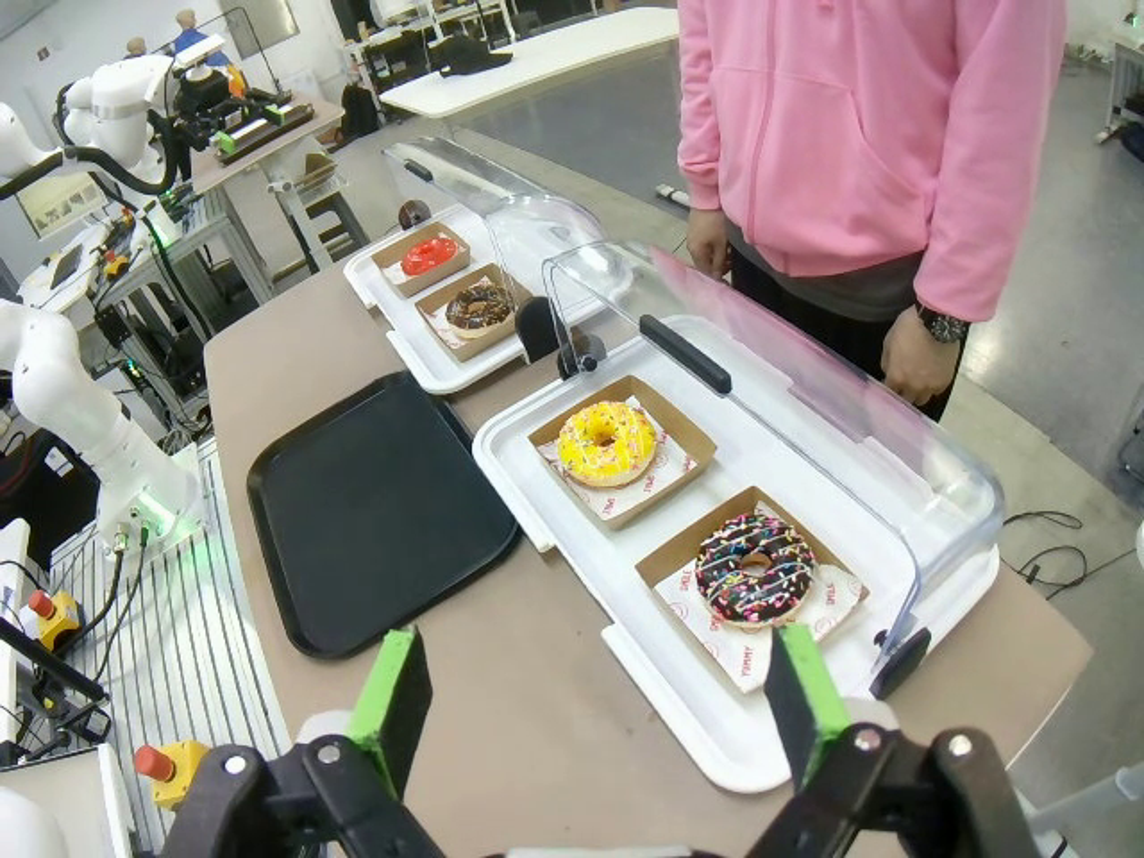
Prompt: What would the coordinates of the yellow donut be in the camera's reference frame (x right, y down, z forward), in cm?
Response: (3.1, 0.3, 61.6)

